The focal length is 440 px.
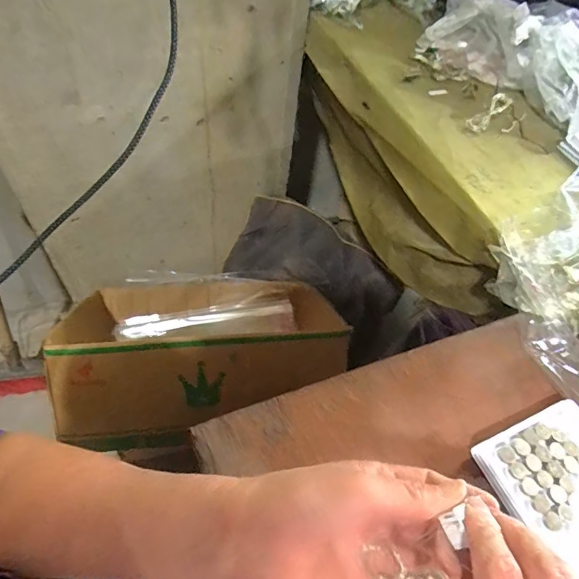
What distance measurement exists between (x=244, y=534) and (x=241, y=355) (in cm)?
40.1

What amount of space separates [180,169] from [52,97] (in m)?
0.221

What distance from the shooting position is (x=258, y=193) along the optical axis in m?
0.847

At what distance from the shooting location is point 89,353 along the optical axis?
58.4 cm

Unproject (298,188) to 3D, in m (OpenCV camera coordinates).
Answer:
(0.024, -0.290, 1.263)

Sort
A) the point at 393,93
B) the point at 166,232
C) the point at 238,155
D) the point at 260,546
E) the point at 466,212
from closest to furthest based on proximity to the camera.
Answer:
the point at 260,546 → the point at 466,212 → the point at 393,93 → the point at 238,155 → the point at 166,232

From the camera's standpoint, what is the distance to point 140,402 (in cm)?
61.2

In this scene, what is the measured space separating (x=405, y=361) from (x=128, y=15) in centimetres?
54.7

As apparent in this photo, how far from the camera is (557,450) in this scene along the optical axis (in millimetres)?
316

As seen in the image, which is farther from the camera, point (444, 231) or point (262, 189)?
point (262, 189)

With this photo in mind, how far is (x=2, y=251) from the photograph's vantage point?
3.533ft

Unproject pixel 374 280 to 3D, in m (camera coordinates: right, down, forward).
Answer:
(0.170, -0.019, 0.883)

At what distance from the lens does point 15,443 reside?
274 mm

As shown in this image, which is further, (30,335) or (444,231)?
(30,335)

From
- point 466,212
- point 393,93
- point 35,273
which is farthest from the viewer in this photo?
point 35,273

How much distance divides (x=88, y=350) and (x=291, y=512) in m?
0.455

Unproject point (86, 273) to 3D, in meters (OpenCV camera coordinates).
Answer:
(-0.396, -0.032, 0.841)

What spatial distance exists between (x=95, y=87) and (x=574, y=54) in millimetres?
571

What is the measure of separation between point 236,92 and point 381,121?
257 mm

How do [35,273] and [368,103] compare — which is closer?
[368,103]

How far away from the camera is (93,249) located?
81.8 centimetres

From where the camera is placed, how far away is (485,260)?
43.2 cm

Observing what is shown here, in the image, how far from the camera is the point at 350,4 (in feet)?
1.959
